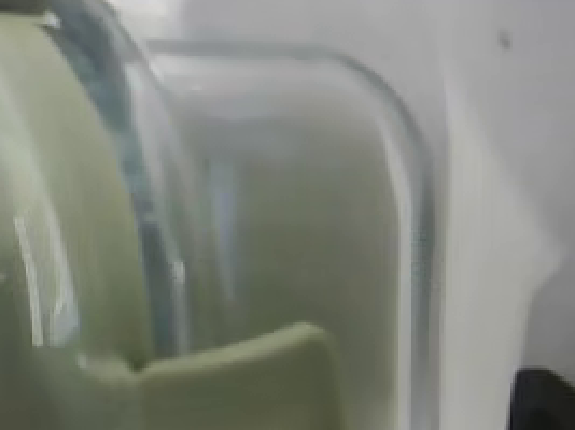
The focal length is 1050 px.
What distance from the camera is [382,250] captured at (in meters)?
0.15

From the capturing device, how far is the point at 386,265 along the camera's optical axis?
0.487ft

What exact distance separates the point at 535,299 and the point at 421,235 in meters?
0.02

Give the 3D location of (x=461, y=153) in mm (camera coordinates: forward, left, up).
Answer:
(132, -22, 8)

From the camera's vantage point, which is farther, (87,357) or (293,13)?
(293,13)

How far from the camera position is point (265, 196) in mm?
165

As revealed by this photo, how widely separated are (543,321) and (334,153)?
0.131 ft

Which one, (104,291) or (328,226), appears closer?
(104,291)

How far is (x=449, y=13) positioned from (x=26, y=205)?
0.187ft

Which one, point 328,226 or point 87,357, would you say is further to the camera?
point 328,226

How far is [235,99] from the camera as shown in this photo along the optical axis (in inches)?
6.58

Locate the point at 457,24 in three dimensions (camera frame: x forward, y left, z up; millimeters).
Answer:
(128, -20, 23)

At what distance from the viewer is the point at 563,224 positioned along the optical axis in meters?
0.12

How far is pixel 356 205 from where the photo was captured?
0.15m

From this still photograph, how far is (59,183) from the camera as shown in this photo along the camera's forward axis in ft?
0.33

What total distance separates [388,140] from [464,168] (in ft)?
0.04

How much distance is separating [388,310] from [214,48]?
5.4 cm

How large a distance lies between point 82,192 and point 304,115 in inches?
2.34

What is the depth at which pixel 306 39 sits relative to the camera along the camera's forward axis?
6.02 inches

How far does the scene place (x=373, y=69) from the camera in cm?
14.2

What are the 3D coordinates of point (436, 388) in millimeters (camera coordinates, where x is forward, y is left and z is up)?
(147, -21, -24)
